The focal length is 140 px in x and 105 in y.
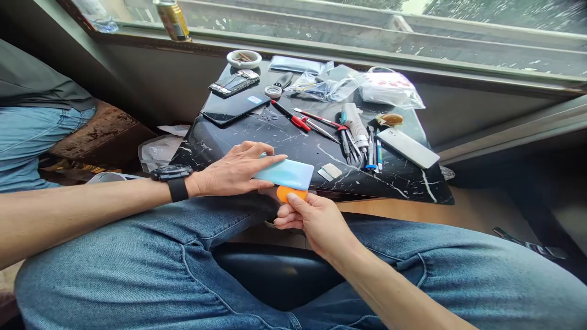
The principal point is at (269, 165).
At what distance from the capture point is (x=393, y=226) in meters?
0.30

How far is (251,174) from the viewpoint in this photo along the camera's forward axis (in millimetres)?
230

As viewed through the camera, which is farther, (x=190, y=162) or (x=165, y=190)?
(x=190, y=162)

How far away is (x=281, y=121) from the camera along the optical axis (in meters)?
0.35

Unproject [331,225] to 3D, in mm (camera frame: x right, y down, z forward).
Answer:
(79, 102, 182)

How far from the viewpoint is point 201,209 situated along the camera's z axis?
10.66 inches

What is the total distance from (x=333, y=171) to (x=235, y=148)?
201mm

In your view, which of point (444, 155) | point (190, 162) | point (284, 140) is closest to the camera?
point (190, 162)

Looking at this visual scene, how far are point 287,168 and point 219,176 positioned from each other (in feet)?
0.42

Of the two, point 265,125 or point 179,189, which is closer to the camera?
point 179,189

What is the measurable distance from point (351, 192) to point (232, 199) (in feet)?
0.87

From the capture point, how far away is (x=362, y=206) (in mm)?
887

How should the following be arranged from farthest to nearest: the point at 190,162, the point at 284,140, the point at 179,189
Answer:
1. the point at 284,140
2. the point at 190,162
3. the point at 179,189

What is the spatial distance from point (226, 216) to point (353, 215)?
0.31 m

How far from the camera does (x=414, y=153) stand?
318 millimetres

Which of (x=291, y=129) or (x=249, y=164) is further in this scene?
(x=291, y=129)

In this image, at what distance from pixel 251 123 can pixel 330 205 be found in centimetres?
28.0

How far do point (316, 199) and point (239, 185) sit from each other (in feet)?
0.42

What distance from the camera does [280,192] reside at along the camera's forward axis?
0.844 ft

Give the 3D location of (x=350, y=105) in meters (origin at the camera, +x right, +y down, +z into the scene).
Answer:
(0.201, -0.196, 0.354)

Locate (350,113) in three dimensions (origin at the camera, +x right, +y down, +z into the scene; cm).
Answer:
(19.2, -16.2, 34.0)

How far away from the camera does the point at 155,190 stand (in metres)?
0.17

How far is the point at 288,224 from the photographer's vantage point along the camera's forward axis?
229 millimetres
